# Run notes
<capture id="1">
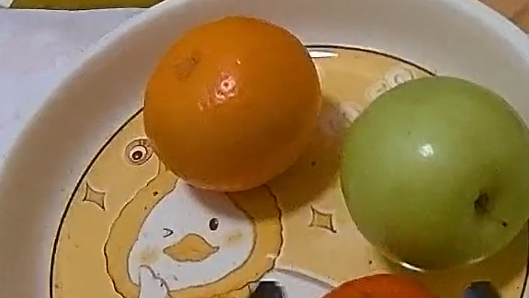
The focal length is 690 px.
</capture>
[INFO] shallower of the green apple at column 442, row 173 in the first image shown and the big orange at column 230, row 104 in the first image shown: The green apple.
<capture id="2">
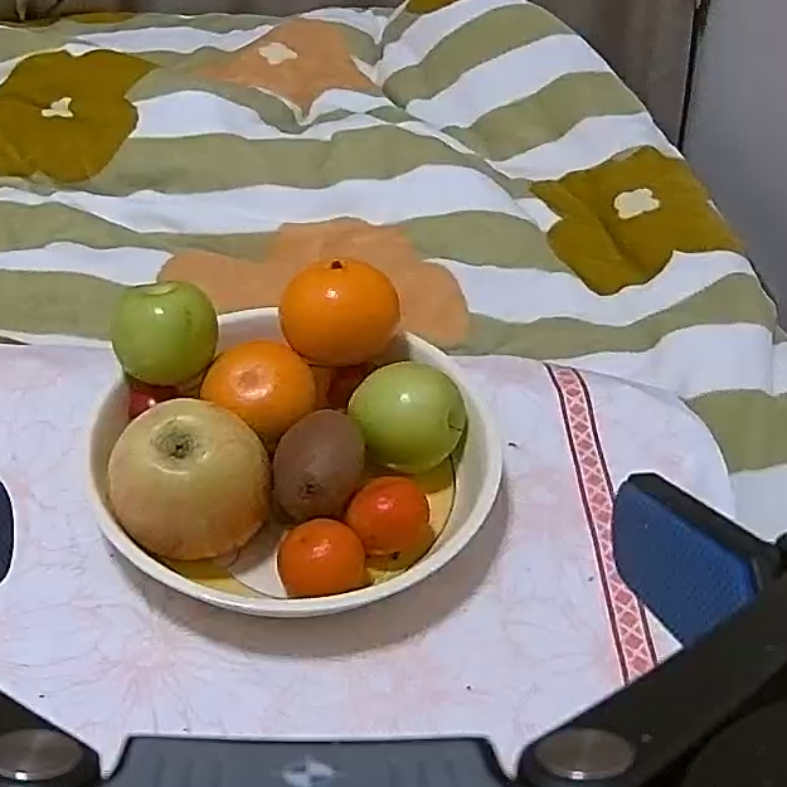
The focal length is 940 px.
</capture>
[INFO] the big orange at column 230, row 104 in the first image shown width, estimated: 6 cm.
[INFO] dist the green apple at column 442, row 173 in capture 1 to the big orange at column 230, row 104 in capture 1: 7 cm.
